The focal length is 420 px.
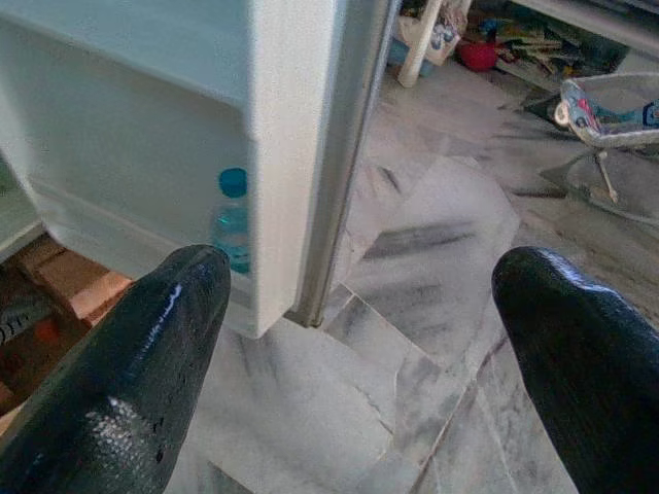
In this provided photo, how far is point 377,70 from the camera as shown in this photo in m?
0.322

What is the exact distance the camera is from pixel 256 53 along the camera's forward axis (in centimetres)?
24.7

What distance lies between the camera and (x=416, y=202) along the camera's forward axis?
1222 mm

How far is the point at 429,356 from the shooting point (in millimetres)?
915

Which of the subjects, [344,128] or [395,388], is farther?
[395,388]

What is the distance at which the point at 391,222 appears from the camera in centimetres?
115.4

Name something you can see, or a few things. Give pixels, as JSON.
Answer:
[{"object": "bottle", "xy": [234, 219]}]

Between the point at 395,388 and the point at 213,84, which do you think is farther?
the point at 395,388

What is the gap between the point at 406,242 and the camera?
1113 mm

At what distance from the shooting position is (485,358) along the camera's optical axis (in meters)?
0.932

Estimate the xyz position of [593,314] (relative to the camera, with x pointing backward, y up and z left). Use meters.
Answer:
(-0.069, -0.012, -0.044)

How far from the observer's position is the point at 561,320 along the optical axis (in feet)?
0.249

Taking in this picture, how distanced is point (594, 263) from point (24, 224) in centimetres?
132.8

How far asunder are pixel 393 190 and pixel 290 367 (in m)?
0.619

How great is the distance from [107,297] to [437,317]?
2.260 feet

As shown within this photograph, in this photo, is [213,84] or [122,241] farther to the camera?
[122,241]

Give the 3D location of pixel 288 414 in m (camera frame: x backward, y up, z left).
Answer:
(-0.801, -0.327, 0.078)

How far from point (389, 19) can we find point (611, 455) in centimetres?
29.7
